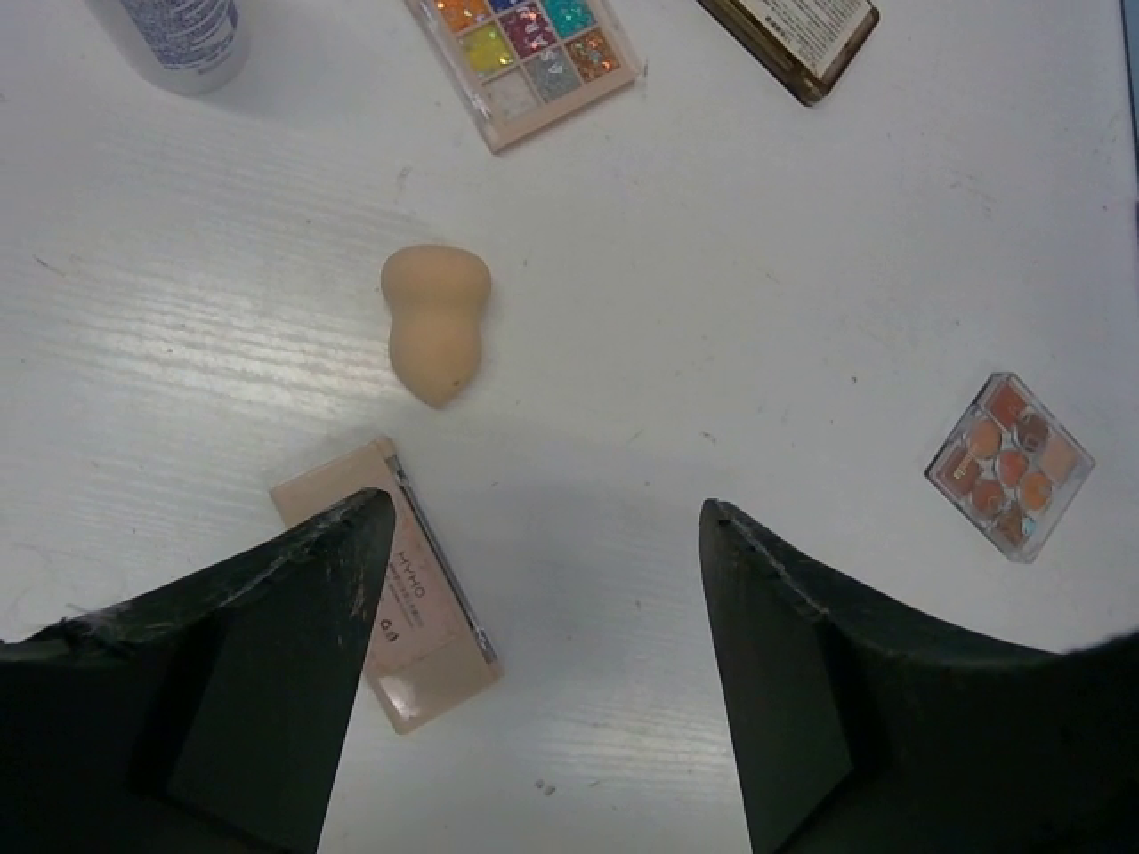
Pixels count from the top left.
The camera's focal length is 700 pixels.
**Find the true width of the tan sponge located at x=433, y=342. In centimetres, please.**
Around 3.2 centimetres

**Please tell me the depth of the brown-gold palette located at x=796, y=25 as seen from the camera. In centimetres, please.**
Around 29.7 centimetres

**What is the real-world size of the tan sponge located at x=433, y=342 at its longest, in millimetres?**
Around 58 millimetres

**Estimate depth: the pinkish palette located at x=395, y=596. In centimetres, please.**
Around 25.9 centimetres

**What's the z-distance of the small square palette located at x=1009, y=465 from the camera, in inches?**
Around 13.3 inches

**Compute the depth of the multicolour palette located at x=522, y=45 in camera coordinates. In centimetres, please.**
Around 27.3 centimetres

